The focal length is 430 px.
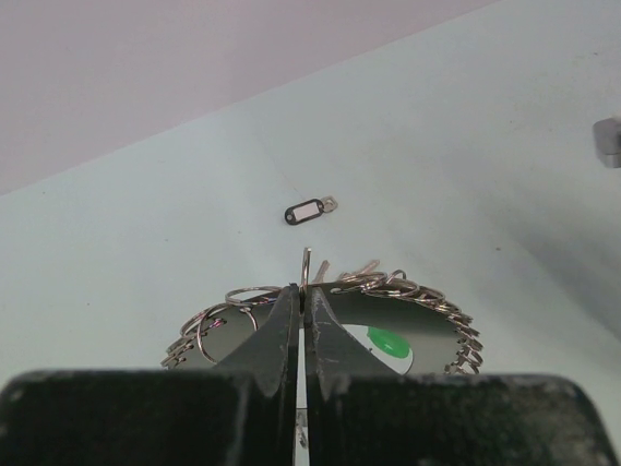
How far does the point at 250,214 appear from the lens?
0.541m

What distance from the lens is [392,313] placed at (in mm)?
182

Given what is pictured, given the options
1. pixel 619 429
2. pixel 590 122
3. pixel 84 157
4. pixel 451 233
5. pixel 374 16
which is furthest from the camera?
pixel 374 16

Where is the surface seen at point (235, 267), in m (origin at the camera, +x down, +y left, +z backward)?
(0.040, 0.087, -0.489)

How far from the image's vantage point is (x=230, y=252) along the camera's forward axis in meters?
0.505

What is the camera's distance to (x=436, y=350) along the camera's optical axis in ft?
0.670

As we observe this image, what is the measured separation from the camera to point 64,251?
55.2 cm

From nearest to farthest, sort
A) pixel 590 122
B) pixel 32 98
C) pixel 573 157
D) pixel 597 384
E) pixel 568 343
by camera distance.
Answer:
pixel 597 384 → pixel 568 343 → pixel 573 157 → pixel 590 122 → pixel 32 98

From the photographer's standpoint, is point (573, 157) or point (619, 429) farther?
point (573, 157)

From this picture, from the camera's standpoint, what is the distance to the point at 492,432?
0.032 m

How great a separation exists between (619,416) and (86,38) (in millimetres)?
712

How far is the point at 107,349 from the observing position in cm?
44.5

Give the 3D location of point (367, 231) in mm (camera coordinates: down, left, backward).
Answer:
(-1, -65, -492)

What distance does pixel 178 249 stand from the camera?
0.523m

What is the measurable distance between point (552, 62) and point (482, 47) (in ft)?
0.364

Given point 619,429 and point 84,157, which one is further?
point 84,157

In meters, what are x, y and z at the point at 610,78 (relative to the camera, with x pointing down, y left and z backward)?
(-0.215, -0.416, -0.596)

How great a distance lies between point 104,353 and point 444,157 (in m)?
0.463

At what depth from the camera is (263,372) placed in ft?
0.255

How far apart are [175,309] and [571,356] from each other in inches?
15.29

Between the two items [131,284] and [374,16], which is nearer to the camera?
[131,284]

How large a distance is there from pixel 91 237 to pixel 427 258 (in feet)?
1.410

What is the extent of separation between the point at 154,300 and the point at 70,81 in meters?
0.346
